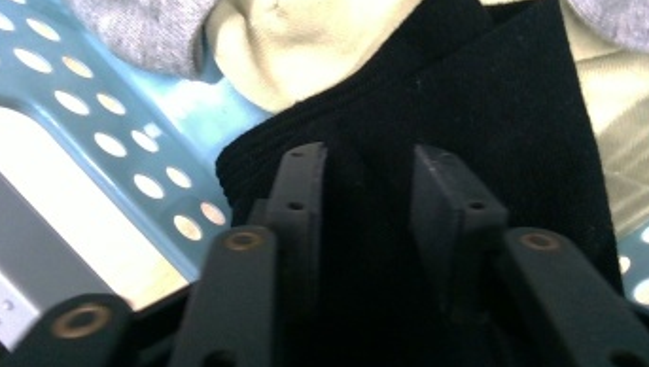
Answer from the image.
Determine the distance from the cream sock @ 318,17 to the black sock @ 468,114. (in m) Round it.

The distance is about 0.06m.

For this image, determine the depth of the black sock @ 468,114. (in m) Round it.

Maybe 0.10m.

Say how far pixel 368,131 is from pixel 606,226. (in m) Round it.

It comes to 0.06m.

Depth check: is pixel 40,176 in front of pixel 301,89 from the camera's point of view?

no

Between pixel 368,131 and pixel 210,114, which is at greater depth?

Pixel 210,114 sits farther back.

Hey, which is nearer the camera, pixel 606,226 or the cream sock @ 318,17?

The closer one is pixel 606,226.

Pixel 301,89 and pixel 40,176: distance, in m? Round it.

Estimated: 0.11m.

